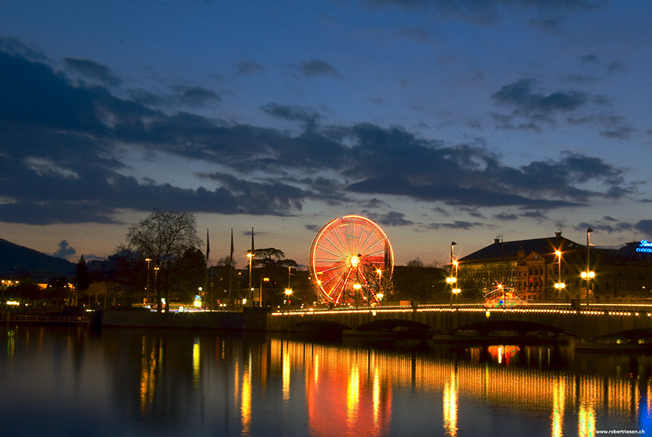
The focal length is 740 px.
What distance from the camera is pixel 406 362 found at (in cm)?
6188

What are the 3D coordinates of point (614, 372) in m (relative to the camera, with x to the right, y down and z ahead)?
(21.08, 11.24, 54.28)

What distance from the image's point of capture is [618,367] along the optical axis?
57812 millimetres

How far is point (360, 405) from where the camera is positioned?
36.8 m

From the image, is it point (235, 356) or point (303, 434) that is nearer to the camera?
point (303, 434)

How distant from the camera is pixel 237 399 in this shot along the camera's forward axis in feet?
127

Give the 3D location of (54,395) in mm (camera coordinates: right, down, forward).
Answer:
(-14482, 9425, 39625)

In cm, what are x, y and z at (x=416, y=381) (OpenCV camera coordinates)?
(581, 1050, 4797)

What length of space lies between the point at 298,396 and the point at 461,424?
11.1 m

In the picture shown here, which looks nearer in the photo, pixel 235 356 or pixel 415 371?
pixel 415 371

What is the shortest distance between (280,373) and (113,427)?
2267 cm

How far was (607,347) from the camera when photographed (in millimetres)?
69938

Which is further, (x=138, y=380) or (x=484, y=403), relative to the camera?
(x=138, y=380)

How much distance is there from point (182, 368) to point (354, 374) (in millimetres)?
12699

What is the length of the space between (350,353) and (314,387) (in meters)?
27.8

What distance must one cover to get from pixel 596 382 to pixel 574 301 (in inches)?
656

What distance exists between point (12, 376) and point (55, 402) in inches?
508

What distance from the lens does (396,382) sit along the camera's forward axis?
1857 inches

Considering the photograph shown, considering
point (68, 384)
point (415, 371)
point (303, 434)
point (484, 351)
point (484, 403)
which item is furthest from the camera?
point (484, 351)

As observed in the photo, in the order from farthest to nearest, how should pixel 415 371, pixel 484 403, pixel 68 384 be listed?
pixel 415 371, pixel 68 384, pixel 484 403

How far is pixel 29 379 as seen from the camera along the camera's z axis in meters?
46.8

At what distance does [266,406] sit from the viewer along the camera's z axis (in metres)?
36.6

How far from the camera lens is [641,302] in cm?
6456
